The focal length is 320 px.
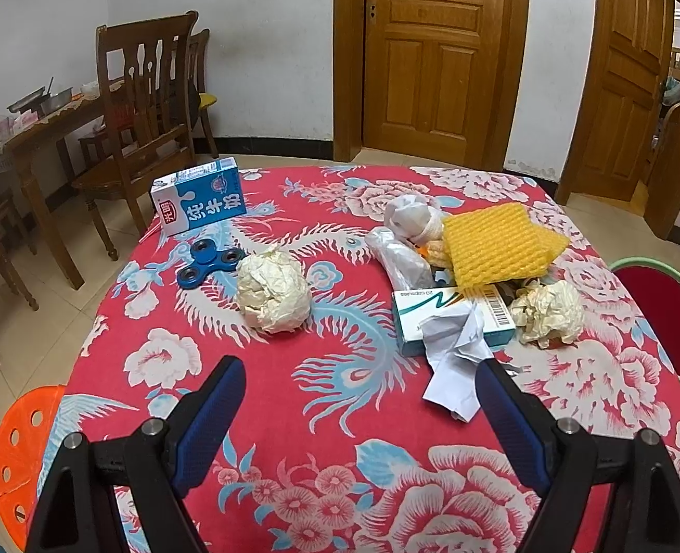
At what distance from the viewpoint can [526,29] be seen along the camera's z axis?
0.990 metres

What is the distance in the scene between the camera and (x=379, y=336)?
9.39 inches

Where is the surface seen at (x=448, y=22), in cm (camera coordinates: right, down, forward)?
(57.1, -141.0, 128.3)

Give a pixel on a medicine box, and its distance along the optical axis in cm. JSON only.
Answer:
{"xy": [419, 309], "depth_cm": 23.0}

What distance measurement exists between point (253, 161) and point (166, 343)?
6.257 ft

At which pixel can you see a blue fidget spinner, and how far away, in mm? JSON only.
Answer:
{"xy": [208, 262], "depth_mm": 296}

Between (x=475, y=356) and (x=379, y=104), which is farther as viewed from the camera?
(x=379, y=104)

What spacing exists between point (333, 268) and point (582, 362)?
0.240 meters

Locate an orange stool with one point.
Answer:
(21,449)

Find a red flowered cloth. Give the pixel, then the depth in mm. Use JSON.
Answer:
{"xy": [366, 449], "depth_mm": 174}

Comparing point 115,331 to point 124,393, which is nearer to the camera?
point 124,393

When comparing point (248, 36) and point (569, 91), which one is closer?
point (569, 91)

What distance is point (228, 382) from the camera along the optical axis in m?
0.098

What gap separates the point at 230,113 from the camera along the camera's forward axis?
184.8 cm

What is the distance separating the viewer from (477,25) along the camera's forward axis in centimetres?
122.2

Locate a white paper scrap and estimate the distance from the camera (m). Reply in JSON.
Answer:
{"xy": [457, 363], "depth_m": 0.193}

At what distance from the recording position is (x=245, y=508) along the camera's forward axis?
5.73 inches

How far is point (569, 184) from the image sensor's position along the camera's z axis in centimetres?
142.8

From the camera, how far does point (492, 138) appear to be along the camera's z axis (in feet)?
4.795

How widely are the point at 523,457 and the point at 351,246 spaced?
0.272 metres

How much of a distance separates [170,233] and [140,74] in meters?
0.786

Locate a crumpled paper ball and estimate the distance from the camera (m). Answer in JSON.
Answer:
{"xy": [274, 292], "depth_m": 0.223}

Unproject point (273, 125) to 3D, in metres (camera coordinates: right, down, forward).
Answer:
(-0.428, -0.947, 1.830)
